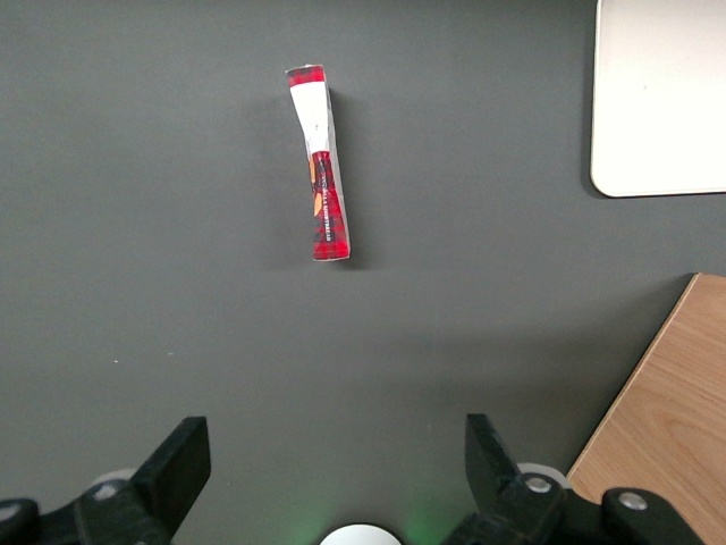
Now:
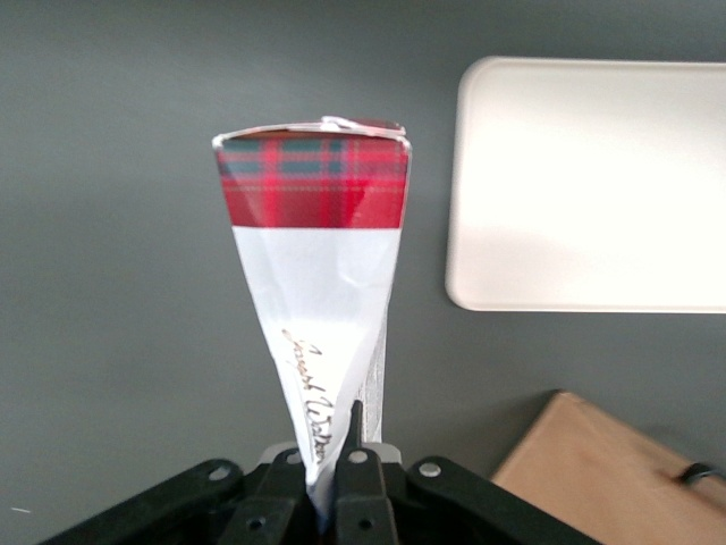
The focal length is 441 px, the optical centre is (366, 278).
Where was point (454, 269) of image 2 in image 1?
[594, 160]
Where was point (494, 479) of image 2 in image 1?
[639, 366]
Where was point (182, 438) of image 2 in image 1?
[350, 339]
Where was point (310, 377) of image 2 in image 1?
moved
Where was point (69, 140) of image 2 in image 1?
[271, 69]
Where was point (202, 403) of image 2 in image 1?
[370, 303]
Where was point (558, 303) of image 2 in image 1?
[690, 187]
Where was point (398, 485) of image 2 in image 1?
on the gripper
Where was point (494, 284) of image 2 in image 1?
[630, 172]
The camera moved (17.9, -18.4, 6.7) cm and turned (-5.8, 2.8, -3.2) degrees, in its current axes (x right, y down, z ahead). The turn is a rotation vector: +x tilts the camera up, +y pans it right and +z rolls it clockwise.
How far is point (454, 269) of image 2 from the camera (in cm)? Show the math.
Match in image 1: (594, 160)
Lens distortion: small
Without the rotation = (594, 160) rotated by (5.8, -2.8, 3.2) degrees = (581, 127)
Disparity in y = 127 − 269 = -142 px
Pixels from centre = 127 − 278 = -151 px
Depth = (focal length × move down − pixels from centre × move ahead) / disparity = (441 × (-18.4) − (-151) × 6.7) / (-142) = (-8114.4 − (-1011.7)) / (-142) = -7102.7 / (-142) = 50.0 cm
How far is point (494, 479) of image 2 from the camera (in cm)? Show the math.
Match in image 1: (639, 366)
Lens distortion: small
Without the rotation = (639, 366) rotated by (5.8, -2.8, 3.2) degrees = (602, 332)
Disparity in y = 332 − 479 = -147 px
Pixels from centre = 332 − 278 = 54 px
Depth = (focal length × move down − pixels from centre × move ahead) / disparity = (441 × (-18.4) − 54 × 6.7) / (-147) = (-8114.4 − 361.8) / (-147) = -8476.2 / (-147) = 57.7 cm
